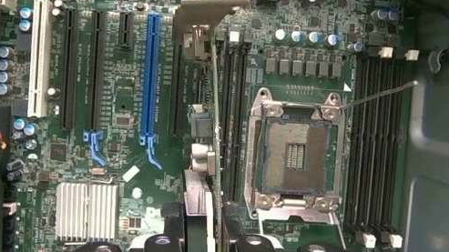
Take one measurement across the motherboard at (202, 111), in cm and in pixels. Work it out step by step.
Actual size ≈ 30.6 cm
Edges: (12, 111), (407, 112)
Apparent size = √((407 − 12)² + (112 − 111)²) = 395 px
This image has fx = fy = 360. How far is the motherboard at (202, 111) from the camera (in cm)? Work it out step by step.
Depth = focal length × actual size / apparent size = 360 × 30.6 / 395 = 27.9 cm
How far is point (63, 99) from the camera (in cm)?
26.3
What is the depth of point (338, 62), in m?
0.28
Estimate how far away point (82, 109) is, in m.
0.27
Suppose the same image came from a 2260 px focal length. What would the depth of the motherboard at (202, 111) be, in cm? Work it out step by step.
Depth = focal length × actual size / apparent size = 2260 × 30.6 / 395 = 175.1 cm
